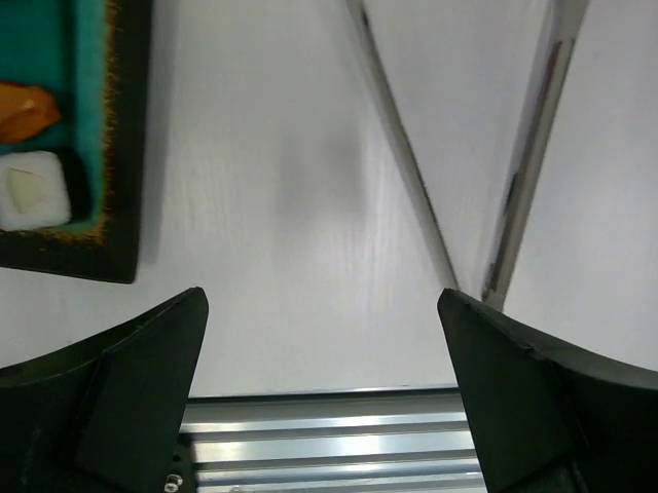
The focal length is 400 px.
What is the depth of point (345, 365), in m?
0.295
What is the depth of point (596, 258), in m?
0.281
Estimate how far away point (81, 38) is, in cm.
20.8
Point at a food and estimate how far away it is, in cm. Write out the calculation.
Location: (28, 110)
Endpoints: (30, 86), (30, 137)
Apparent size = 137 - 86 = 51 px
Real size ≈ 2.6 cm
Depth = focal length · real size / apparent size = 400 · 2.6 / 51 = 20.4 cm
